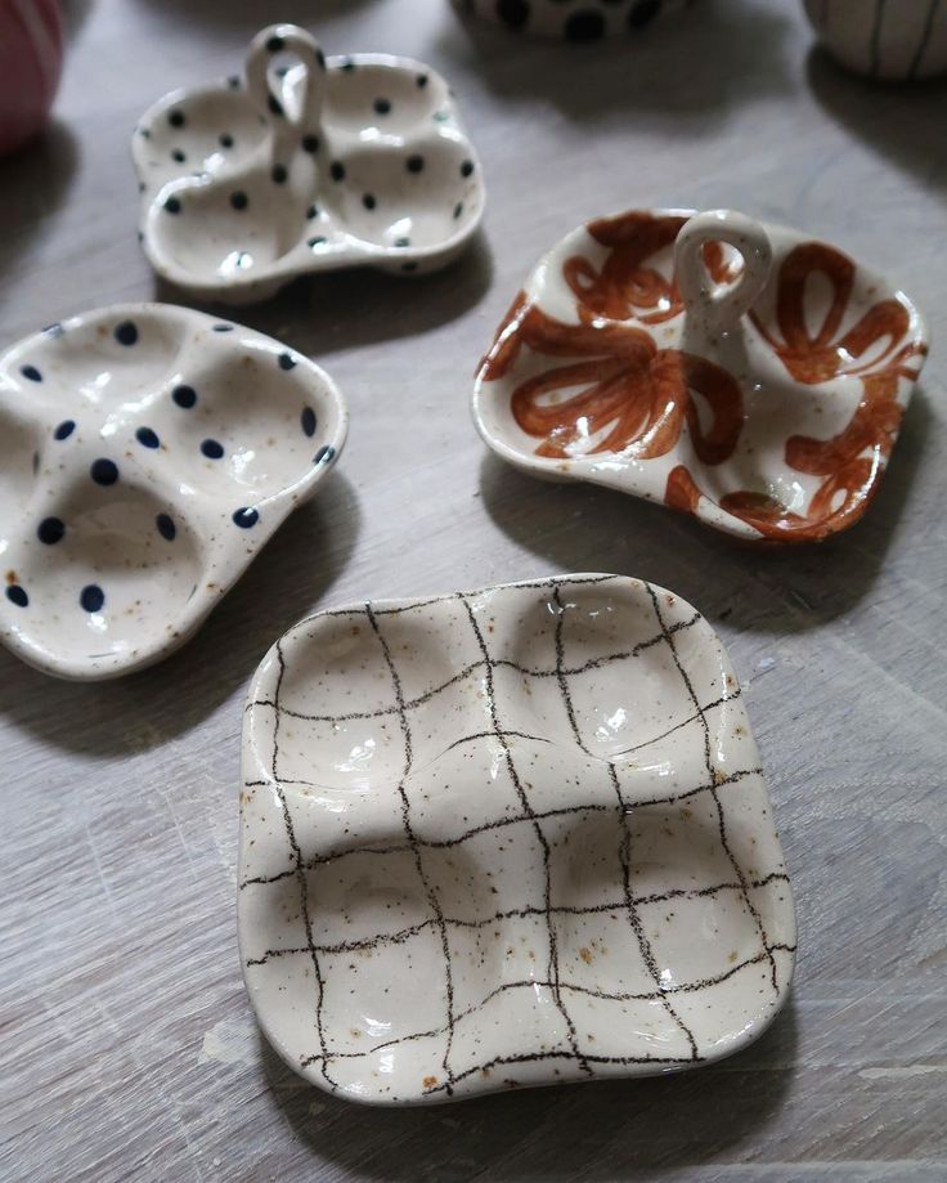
Do you know how wide the blue dotted dish at (305, 171) is?
a) 0.076 m
b) 0.117 m
b) 0.117 m
What distance separates the blue dotted dish at (305, 171) from the orange patterned dish at (705, 372)?
a) 0.080 m
b) 0.167 m
b) 0.167 m
